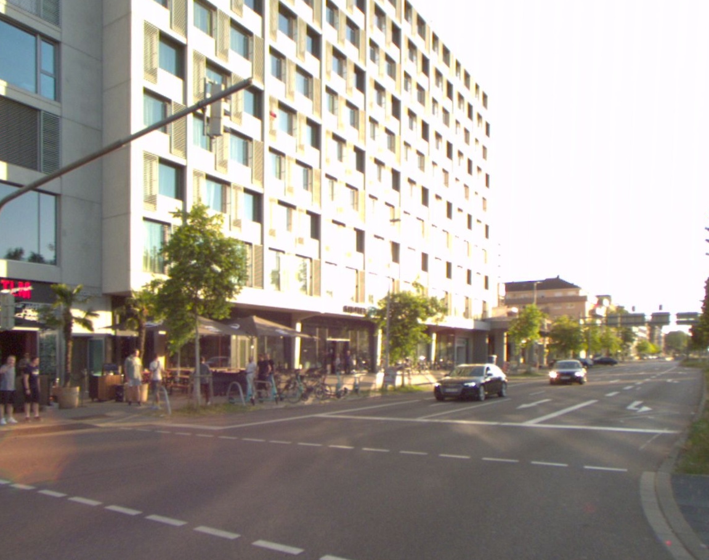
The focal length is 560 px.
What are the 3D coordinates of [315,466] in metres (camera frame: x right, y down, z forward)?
(-0.65, 2.92, 8.48)

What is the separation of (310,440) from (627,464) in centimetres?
564

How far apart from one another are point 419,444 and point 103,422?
9.05 m

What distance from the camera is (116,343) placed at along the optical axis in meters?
24.1

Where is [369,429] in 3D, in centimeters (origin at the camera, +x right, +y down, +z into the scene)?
(32, 360, 1331)

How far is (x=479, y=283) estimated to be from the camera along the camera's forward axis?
63.6 meters

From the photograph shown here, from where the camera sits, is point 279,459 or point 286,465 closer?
point 286,465

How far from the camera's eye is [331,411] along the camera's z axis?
720 inches

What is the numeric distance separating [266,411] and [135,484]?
37.4 ft

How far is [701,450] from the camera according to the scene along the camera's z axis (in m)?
9.03

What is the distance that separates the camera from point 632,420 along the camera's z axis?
1544cm

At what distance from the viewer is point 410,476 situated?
7.80 meters

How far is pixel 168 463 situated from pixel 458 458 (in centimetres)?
489

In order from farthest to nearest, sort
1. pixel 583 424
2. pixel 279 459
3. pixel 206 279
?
pixel 206 279 → pixel 583 424 → pixel 279 459

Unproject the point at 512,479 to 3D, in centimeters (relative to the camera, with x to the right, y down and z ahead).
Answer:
(209, 271, 767)

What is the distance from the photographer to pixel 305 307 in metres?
32.2

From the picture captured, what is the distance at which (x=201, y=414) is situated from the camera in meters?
16.4

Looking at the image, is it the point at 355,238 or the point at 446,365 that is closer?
the point at 355,238

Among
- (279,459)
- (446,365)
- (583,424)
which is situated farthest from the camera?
(446,365)

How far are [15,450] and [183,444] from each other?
338 centimetres

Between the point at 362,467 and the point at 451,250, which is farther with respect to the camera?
the point at 451,250

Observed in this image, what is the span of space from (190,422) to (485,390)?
1192cm

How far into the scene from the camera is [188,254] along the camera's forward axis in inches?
660
